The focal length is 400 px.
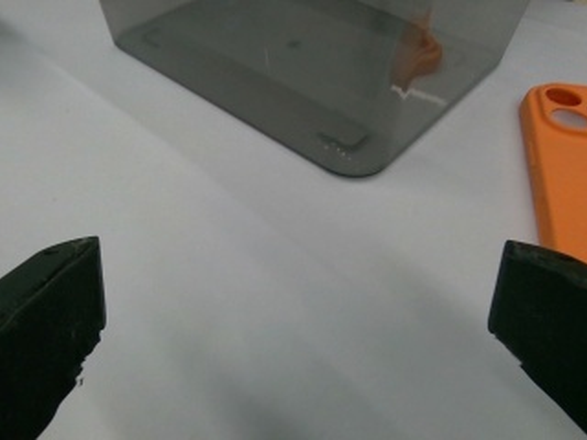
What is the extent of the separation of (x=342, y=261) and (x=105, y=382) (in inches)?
3.92

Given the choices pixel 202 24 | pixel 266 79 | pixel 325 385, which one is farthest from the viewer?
pixel 202 24

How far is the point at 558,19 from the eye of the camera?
300 millimetres

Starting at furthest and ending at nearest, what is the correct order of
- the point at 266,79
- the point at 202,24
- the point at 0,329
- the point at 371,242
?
the point at 202,24, the point at 266,79, the point at 371,242, the point at 0,329

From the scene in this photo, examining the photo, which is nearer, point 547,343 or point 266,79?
point 547,343

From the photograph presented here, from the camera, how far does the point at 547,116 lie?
20.8cm

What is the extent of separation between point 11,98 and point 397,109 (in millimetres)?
237

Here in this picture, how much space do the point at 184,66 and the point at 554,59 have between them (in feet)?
0.774

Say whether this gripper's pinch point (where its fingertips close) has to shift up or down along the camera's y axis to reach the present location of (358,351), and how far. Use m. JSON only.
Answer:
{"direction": "down", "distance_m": 0.040}

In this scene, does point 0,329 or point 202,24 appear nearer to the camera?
point 0,329

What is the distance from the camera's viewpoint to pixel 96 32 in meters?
0.290

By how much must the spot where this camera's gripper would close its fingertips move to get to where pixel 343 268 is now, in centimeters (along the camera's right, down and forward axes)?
(2.2, 1.3, 5.2)

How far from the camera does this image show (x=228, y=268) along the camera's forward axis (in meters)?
0.163

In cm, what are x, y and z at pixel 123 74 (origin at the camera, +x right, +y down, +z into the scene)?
(-11.2, -9.6, 25.3)

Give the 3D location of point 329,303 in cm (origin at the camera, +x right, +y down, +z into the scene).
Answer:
(1.3, 3.2, 15.5)

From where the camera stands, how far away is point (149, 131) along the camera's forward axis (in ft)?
0.711

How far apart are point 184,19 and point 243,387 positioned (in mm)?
275

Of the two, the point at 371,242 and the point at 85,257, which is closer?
the point at 85,257

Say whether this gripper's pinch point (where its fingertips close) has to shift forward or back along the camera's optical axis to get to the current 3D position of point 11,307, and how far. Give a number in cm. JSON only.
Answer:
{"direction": "back", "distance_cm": 5.7}

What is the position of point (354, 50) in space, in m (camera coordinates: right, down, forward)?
(0.040, -0.113, 0.269)

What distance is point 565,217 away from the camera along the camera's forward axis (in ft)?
0.568

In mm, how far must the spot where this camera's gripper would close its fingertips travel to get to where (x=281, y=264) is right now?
53

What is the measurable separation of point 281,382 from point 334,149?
11.8 cm

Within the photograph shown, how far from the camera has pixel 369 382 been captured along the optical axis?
0.448 ft

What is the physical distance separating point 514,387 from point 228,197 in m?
0.132

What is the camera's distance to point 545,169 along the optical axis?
7.47 inches

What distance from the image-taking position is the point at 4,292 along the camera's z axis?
59mm
